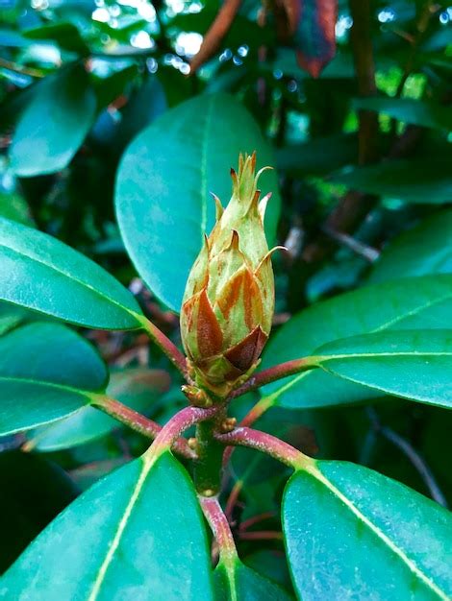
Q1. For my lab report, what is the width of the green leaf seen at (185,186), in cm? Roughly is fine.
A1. 5 centimeters

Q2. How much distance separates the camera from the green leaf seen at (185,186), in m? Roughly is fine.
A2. 0.21 meters

